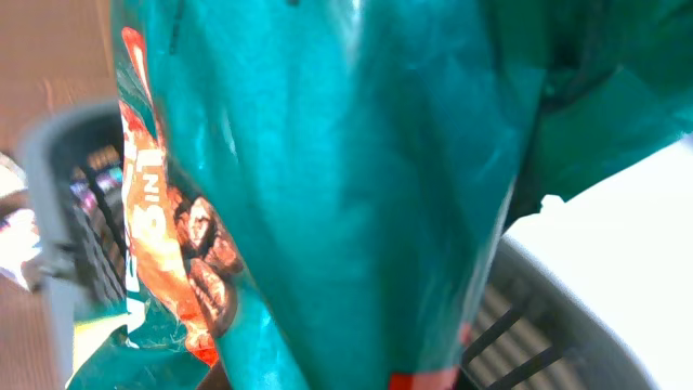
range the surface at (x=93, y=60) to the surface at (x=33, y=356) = 66.0 centimetres
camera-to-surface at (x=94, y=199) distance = 32.4 centimetres
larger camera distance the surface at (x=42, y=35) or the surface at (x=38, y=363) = The surface at (x=42, y=35)
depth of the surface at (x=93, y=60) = 78.6 centimetres
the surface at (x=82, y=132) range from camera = 29.4 centimetres
